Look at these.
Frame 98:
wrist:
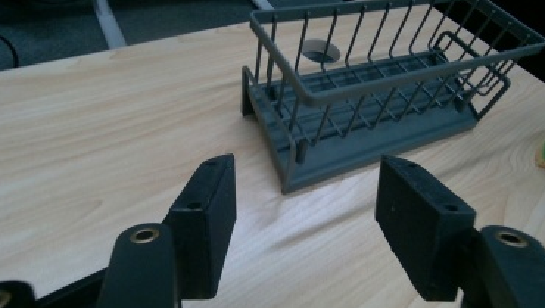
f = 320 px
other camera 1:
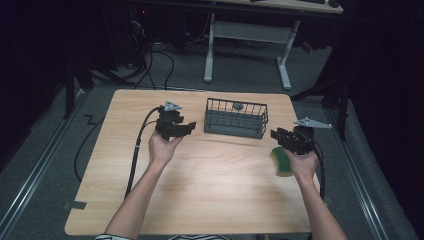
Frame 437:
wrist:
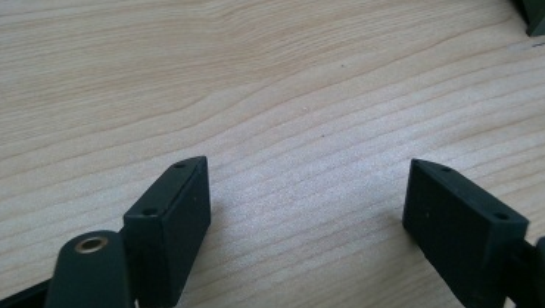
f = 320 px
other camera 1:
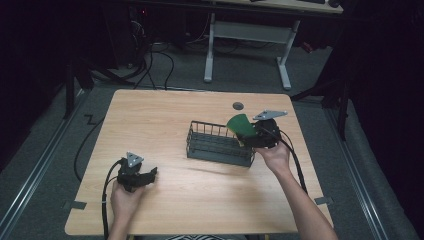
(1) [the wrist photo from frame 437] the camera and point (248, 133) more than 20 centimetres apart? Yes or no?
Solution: no
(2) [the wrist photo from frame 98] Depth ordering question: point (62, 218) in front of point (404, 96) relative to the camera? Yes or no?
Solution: yes
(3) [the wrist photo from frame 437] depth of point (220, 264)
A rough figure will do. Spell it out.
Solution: ten centimetres
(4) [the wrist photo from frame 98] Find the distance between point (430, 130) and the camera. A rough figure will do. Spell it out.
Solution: thirty-one centimetres
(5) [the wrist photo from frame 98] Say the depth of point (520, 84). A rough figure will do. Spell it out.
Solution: forty centimetres
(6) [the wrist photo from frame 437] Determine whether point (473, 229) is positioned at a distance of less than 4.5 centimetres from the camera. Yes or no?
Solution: no
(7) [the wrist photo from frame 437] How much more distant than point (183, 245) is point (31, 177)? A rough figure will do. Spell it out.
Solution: five centimetres
